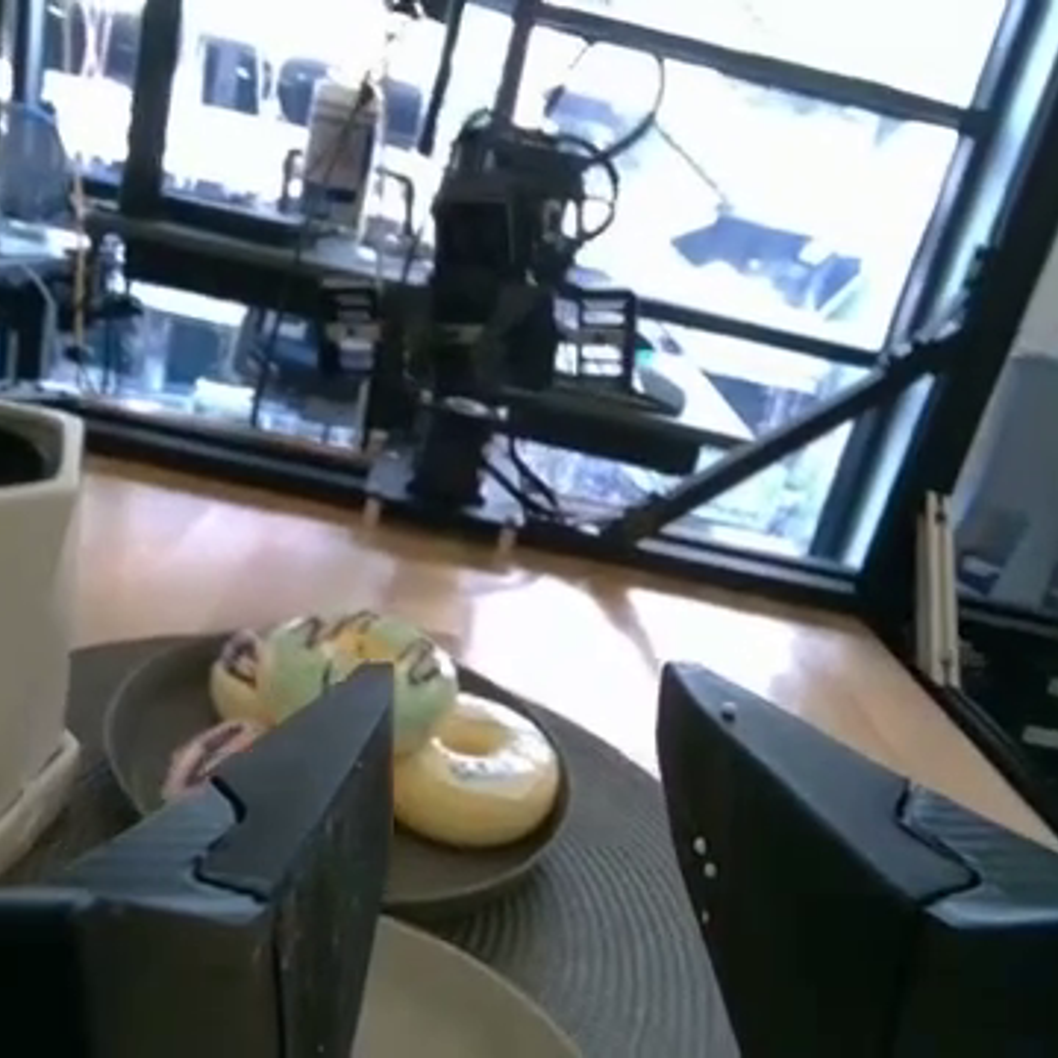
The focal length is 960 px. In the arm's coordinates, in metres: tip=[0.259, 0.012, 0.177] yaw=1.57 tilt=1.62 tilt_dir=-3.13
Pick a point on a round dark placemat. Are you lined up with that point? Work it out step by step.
Round dark placemat: at (589, 938)
Going straight down, the gripper lands: below the image
Gap right in the image ≈ 0.081 m
Gap up in the image ≈ 0.187 m
Image right, in the arm's axes = (cos(yaw), sin(yaw)) = (cos(1.57), sin(1.57)) = (0.001, 1.000)
Image up, in the arm's axes = (-sin(yaw), cos(yaw)) = (-1.000, 0.001)
Move = gap right × image right + gap up × image up = 0.081 × (0.001, 1.000) + 0.187 × (-1.000, 0.001) = (-0.187, 0.081) m
Goal = tip + move = (0.259, 0.012) + (-0.187, 0.081) = (0.072, 0.093) m
Distance to move = √((-0.187)² + 0.081²) = 0.204 m
Lined up (within 0.02 m)? 0.204 ≥ 0.02, so no
